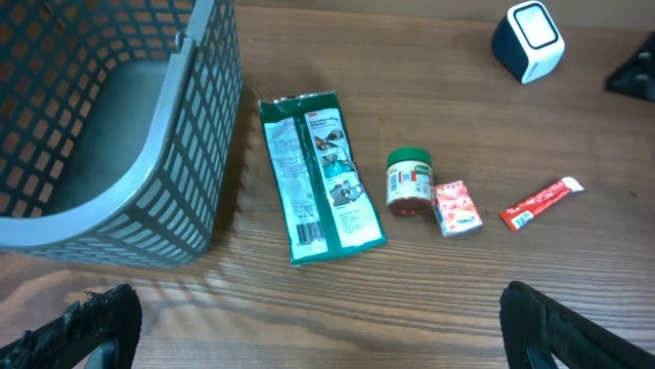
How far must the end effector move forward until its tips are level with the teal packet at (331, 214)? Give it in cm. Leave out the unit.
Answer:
34.7
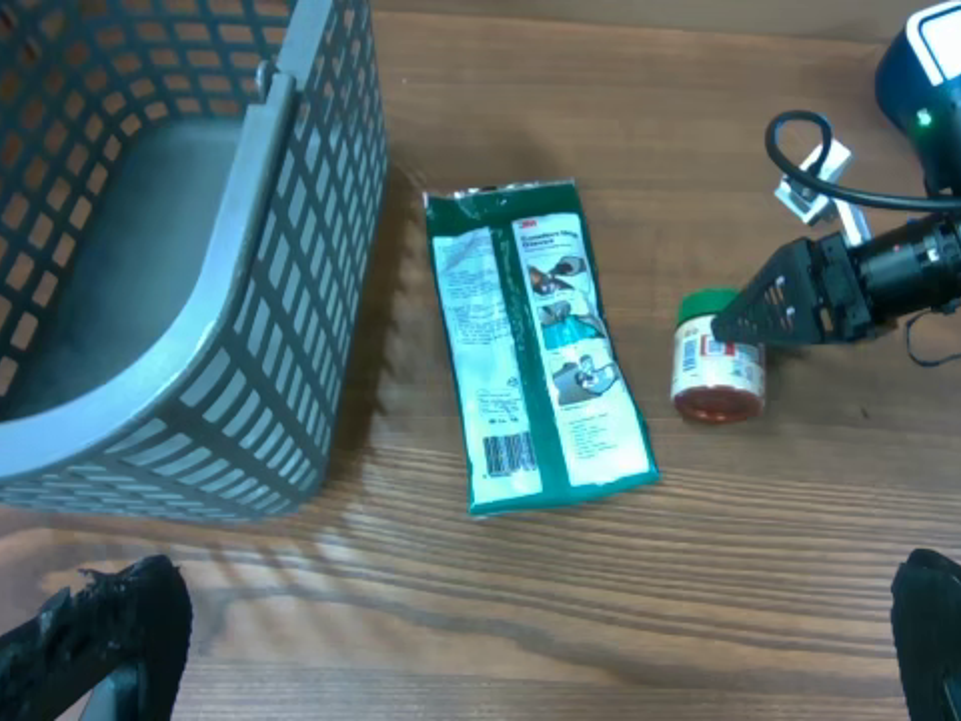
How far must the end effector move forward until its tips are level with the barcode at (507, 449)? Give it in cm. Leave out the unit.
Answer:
32.5
